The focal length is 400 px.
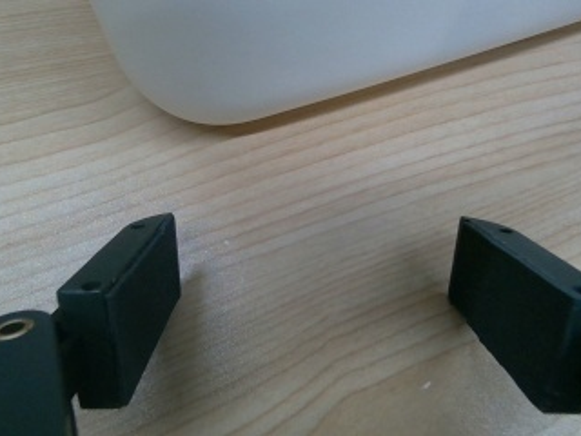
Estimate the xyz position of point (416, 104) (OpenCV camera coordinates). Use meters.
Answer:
(0.045, -0.040, 0.141)

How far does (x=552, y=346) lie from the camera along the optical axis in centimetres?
6.2

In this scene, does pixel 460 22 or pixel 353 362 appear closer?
pixel 353 362

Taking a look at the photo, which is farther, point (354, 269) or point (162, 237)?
point (354, 269)

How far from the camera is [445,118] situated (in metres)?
0.14

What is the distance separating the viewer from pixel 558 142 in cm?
13.6

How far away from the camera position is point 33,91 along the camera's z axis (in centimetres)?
13.6

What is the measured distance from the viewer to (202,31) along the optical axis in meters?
0.10

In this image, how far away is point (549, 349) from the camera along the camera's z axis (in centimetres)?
6.2

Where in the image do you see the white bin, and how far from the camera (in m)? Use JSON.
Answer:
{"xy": [329, 46], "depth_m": 0.110}

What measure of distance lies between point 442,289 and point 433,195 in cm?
3.0

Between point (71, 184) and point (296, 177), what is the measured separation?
0.07 metres

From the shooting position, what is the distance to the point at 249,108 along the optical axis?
0.12 meters

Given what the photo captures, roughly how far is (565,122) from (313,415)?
0.13 m

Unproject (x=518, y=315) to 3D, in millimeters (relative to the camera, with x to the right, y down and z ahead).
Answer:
(39, 17, 69)

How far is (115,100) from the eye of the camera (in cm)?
13.6

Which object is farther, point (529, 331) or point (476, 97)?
point (476, 97)

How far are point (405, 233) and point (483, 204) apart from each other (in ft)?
0.09
